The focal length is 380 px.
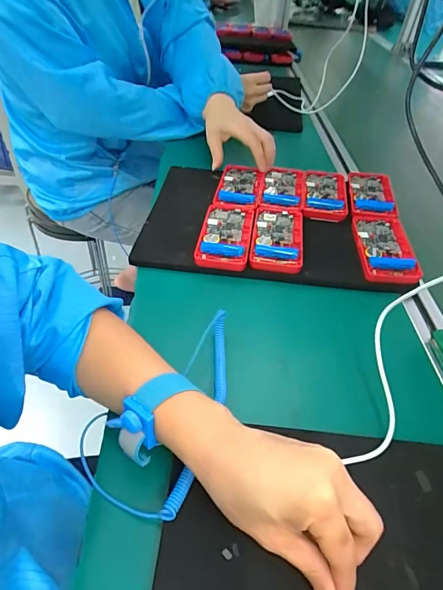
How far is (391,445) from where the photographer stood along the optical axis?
0.998 ft

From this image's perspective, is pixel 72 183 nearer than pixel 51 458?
No

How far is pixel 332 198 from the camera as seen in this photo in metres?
0.557

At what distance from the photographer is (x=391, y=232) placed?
0.503 meters

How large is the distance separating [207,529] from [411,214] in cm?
194.0

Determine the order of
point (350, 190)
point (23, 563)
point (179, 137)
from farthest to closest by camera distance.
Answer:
point (179, 137), point (350, 190), point (23, 563)

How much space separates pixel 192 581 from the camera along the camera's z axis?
242mm

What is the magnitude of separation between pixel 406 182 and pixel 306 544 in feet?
6.037

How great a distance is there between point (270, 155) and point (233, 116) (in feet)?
0.292

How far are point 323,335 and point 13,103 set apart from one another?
0.723m

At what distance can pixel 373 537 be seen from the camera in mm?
226

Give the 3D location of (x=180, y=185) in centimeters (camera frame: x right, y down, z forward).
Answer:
(-6.6, -17.5, 61.2)

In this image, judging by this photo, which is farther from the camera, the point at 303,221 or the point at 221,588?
the point at 303,221

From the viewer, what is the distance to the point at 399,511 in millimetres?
273

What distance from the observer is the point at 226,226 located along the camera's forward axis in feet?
1.658

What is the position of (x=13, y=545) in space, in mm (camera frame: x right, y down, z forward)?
(-145, 175, 268)

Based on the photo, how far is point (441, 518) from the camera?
0.273m

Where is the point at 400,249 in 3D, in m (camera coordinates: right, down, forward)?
(0.222, -0.056, 0.477)

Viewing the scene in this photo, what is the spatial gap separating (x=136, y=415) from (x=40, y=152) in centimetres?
73.3

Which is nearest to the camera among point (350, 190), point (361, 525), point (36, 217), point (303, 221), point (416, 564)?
point (361, 525)

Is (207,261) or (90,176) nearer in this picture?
(207,261)

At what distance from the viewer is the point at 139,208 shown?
0.869 m

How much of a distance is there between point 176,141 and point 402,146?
129.9 cm
